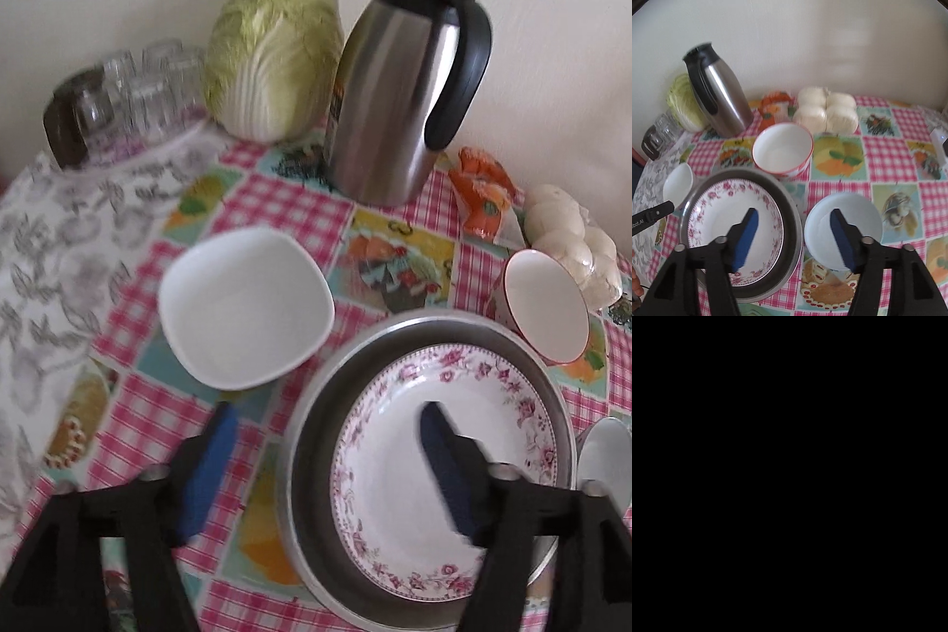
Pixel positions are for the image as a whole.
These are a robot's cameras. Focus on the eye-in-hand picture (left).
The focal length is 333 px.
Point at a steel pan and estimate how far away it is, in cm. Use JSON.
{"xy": [313, 436], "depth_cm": 18.2}
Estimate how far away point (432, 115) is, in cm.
20.0
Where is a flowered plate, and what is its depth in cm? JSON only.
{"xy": [392, 476], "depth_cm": 20.6}
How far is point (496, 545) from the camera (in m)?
0.049
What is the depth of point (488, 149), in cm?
41.3
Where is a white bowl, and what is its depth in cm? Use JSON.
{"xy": [246, 307], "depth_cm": 26.6}
